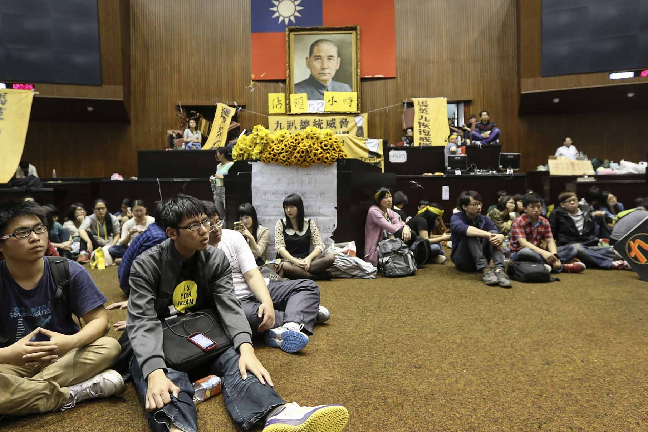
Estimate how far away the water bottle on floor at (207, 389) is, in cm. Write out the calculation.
Opposite edges: (192, 398), (221, 385)
Real span parallel to the image plane ≈ 14.2 cm
Span in the image = √((221 − 192)² + (398 − 385)²) = 32 px
Focal length ≈ 460 px
Distance = focal length × real span ÷ span in the image = 460 × 14.2 ÷ 32 = 204.1 cm
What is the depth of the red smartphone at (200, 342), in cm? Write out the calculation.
Opposite edges: (191, 334), (213, 348)
Real span parallel to the image plane ≈ 11.6 cm
Span in the image = √((213 − 191)² + (348 − 334)²) = 26 px
Distance = focal length × real span ÷ span in the image = 460 × 11.6 ÷ 26 = 205.2 cm
